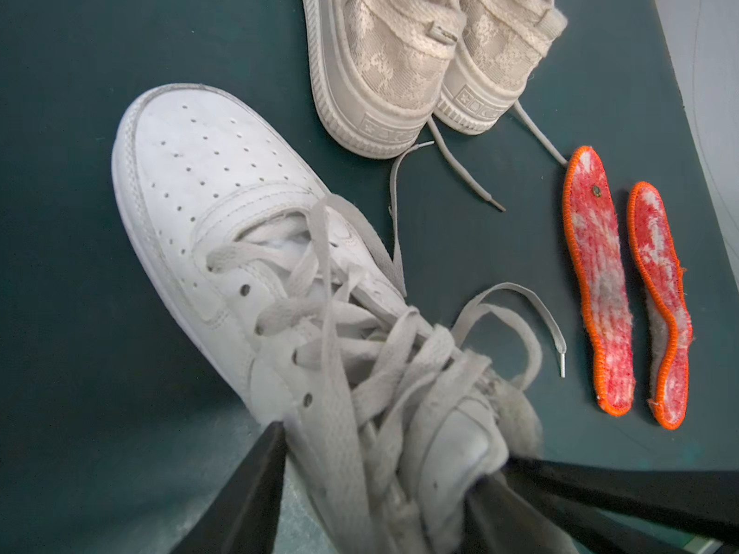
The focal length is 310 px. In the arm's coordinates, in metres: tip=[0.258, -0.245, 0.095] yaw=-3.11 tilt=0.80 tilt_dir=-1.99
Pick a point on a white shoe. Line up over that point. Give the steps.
White shoe: pixel (514, 28)
Spot straight below the gripper: (361, 445)
Offset right in the picture ≈ 0.105 m
Offset up in the picture ≈ 0.206 m
Picture right, in the arm's axes = (cos(yaw), sin(yaw)) = (cos(-3.11), sin(-3.11)) = (-1.000, -0.032)
Picture up, in the arm's axes = (-sin(yaw), cos(yaw)) = (0.032, -1.000)
Move = offset right · picture right + offset up · picture up = 0.105 · (-1.000, -0.032) + 0.206 · (0.032, -1.000) = (-0.098, -0.209) m
Goal = tip + move = (0.258, -0.245) + (-0.098, -0.209) = (0.160, -0.454) m
Length of the move = √((-0.098)² + (-0.209)²) = 0.231 m
Lined up to begin with (within 0.02 m)? 0.231 ≥ 0.02, so no
